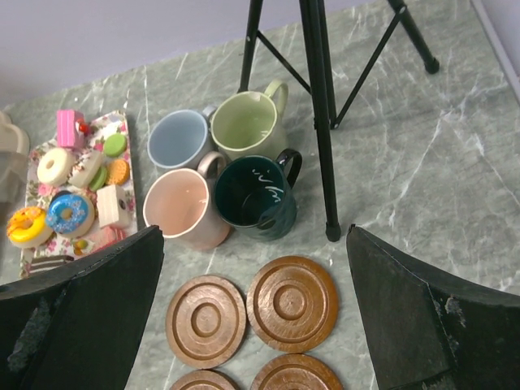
<question>What is the distance that the fingertips are from the tripod at column 320, row 88?</question>
<answer>Estimated at 17.3 centimeters.</answer>
<question>What is the distance that the fingertips are from the pink mug at column 179, row 205?</question>
<answer>Estimated at 30.2 centimeters.</answer>
<question>What is the distance that the fingertips are from the dark green mug at column 255, row 201?</question>
<answer>Estimated at 28.1 centimeters.</answer>
